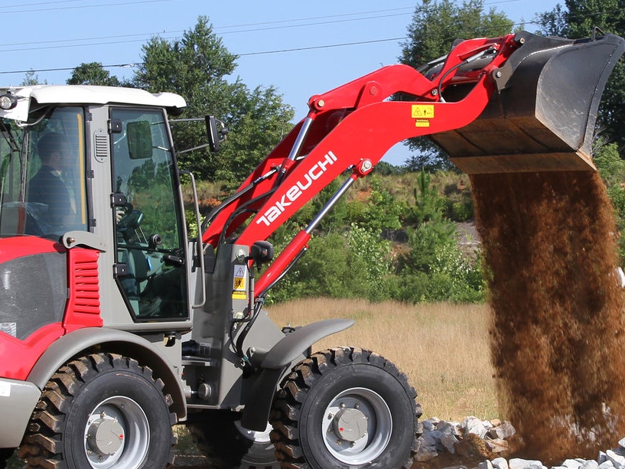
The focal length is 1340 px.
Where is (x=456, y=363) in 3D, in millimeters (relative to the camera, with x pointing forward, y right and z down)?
(18980, 2046, 1842)

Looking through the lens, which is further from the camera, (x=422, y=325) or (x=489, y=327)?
(x=422, y=325)

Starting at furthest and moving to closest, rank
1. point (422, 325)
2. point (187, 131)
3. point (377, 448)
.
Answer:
point (187, 131)
point (422, 325)
point (377, 448)

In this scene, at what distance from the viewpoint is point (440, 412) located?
14371 mm

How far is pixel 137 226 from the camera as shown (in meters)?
9.46

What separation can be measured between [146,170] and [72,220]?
0.66 metres

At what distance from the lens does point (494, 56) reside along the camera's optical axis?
10.5 meters

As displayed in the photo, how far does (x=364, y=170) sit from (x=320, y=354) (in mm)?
1406

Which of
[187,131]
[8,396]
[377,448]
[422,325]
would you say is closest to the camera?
[8,396]

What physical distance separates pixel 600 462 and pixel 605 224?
197 centimetres

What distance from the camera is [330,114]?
1024cm

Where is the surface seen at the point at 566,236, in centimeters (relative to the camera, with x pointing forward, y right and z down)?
(1104, 211, 1)

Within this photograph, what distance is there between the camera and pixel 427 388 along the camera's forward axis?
1670 centimetres

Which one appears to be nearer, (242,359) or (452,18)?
(242,359)

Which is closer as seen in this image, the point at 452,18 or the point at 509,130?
the point at 509,130

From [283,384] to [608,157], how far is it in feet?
125

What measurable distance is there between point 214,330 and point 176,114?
1719 mm

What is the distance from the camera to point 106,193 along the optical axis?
364 inches

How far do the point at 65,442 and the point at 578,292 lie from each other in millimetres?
4632

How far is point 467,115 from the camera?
1023 cm

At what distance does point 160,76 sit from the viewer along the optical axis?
51.0m

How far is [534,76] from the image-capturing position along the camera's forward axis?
10.1 metres

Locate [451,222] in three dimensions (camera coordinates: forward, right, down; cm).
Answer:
(4576, 477, -42)
